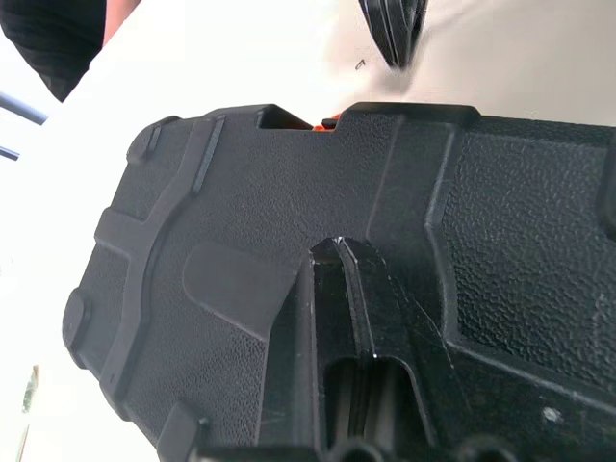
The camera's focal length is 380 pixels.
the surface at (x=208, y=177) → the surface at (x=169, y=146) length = 2 in
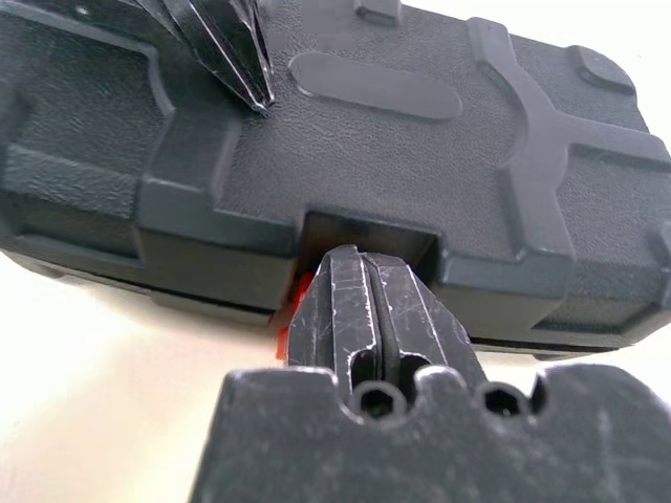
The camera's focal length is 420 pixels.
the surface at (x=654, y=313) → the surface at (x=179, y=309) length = 6 in
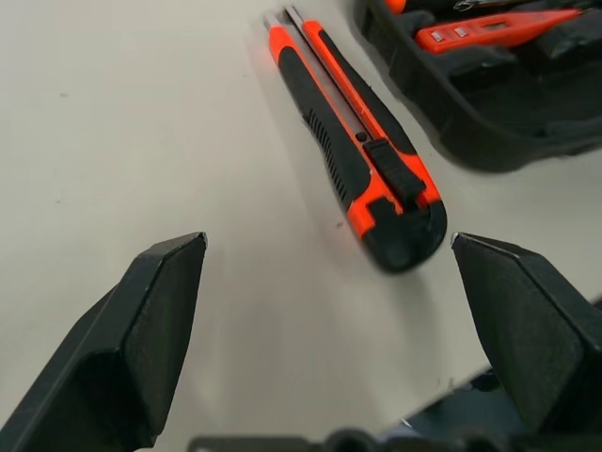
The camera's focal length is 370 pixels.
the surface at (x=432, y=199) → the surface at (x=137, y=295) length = 4 in
